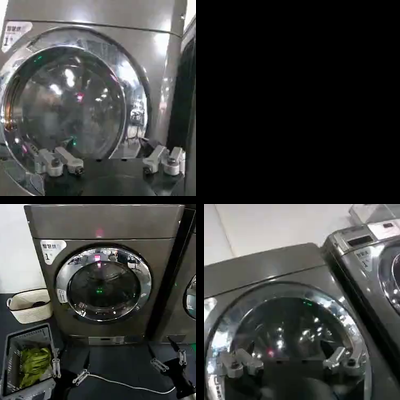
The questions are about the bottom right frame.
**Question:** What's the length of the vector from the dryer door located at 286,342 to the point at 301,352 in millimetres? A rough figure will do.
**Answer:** 62 millimeters

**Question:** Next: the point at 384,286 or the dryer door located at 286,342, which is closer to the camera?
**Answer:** the dryer door located at 286,342

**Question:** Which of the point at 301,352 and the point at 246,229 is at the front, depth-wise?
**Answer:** the point at 301,352

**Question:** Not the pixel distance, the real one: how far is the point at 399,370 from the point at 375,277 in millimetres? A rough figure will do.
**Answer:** 423 millimeters

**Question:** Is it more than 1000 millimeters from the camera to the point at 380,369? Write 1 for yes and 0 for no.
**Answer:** 0

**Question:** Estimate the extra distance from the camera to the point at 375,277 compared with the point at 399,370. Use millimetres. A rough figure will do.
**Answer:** 198 millimeters

